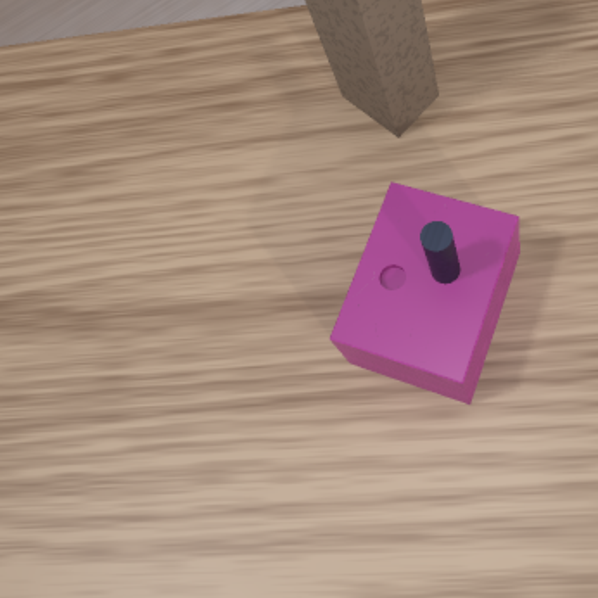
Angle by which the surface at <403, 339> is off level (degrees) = 0
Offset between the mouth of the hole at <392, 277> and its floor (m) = 0.003
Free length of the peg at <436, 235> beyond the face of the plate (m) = 0.032
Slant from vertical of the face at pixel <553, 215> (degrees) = 90
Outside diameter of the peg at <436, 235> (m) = 0.010
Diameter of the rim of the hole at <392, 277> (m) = 0.010
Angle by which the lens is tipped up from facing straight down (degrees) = 23
